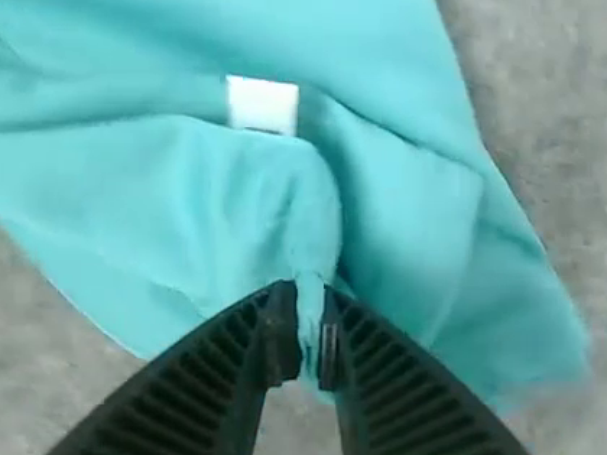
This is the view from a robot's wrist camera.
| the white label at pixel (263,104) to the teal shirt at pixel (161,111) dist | 0.9 inches |
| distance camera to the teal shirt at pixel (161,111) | 5.9 inches |
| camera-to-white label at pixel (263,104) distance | 5.9 inches |
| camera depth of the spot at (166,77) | 5.8 inches |
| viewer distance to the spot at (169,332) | 6.8 inches |
